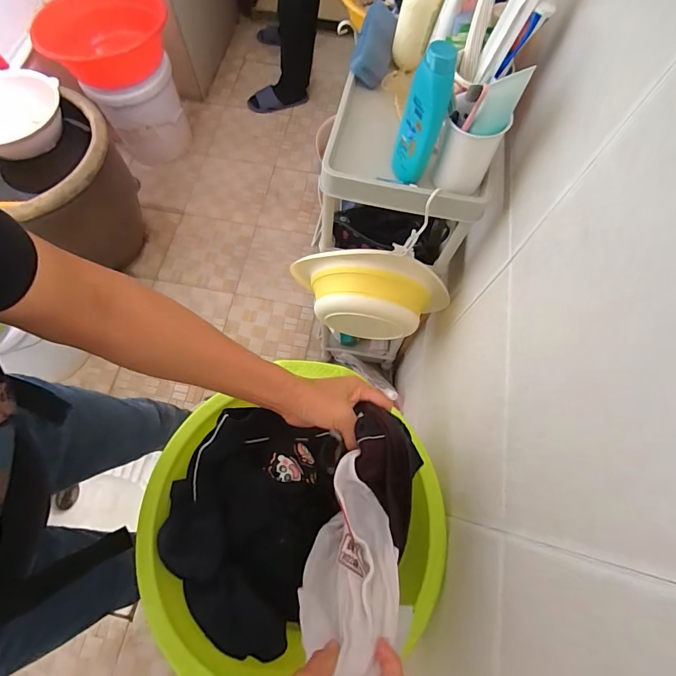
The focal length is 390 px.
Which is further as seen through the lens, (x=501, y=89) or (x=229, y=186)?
(x=229, y=186)

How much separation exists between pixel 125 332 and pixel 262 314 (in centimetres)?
127.9

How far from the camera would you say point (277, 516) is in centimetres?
64.4

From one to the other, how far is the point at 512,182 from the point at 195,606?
72.7cm

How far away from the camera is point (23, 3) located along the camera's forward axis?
1156 mm

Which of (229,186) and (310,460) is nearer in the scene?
(310,460)

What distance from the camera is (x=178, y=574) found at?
0.573 metres

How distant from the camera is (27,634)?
515 millimetres

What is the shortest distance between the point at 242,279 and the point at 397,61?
121.5 centimetres

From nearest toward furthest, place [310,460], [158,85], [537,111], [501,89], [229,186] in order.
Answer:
[501,89] → [537,111] → [310,460] → [158,85] → [229,186]

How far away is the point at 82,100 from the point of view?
3.568ft

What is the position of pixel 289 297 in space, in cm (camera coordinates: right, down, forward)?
(-20.1, -17.1, 160.9)

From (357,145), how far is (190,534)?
0.667 metres

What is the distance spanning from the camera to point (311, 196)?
172.0 centimetres

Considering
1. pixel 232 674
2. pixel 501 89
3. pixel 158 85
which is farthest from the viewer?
pixel 158 85

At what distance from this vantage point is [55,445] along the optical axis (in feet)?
1.791

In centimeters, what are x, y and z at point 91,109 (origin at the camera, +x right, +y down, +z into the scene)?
(-71.3, -66.0, 108.4)

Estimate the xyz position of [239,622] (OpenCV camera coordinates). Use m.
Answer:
(-0.139, 0.396, 0.578)

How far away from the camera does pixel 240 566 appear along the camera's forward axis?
605 mm

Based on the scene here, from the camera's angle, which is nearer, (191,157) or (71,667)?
(71,667)

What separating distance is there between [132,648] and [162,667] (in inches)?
4.45

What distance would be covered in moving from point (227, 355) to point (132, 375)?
118.9 centimetres

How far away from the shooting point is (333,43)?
76.43 inches
